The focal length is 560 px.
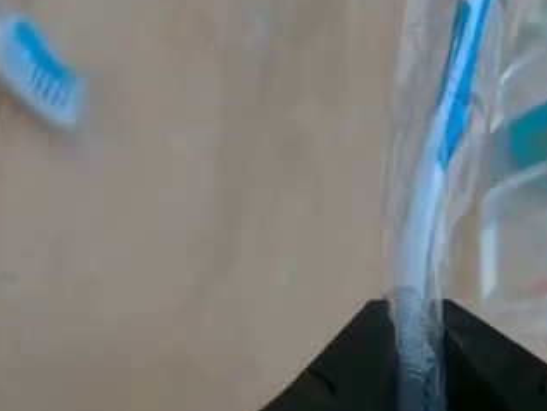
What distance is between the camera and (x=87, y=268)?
188 millimetres

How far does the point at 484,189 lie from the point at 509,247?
0.103ft

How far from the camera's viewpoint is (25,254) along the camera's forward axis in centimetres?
18.2

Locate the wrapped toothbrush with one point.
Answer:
[416,327]

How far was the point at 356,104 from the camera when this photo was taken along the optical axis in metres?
0.24

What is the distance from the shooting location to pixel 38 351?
17.7 centimetres

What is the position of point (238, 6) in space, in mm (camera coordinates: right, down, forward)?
(-13, -80, 231)

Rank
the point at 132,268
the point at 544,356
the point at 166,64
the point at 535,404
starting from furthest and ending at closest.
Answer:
the point at 544,356
the point at 166,64
the point at 132,268
the point at 535,404

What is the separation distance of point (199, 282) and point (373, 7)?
0.15 metres

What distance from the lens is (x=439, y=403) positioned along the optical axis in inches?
3.36

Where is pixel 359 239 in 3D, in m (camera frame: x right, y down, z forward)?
(0.036, 0.014, 0.227)

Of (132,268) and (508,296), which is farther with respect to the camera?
(508,296)

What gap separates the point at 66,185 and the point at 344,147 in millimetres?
107

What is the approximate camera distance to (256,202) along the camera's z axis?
214 millimetres

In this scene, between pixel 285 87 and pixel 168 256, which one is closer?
pixel 168 256

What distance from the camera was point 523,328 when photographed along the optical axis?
0.25 meters

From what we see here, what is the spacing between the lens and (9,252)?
181 millimetres

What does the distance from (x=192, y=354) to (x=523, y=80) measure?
22.0 centimetres
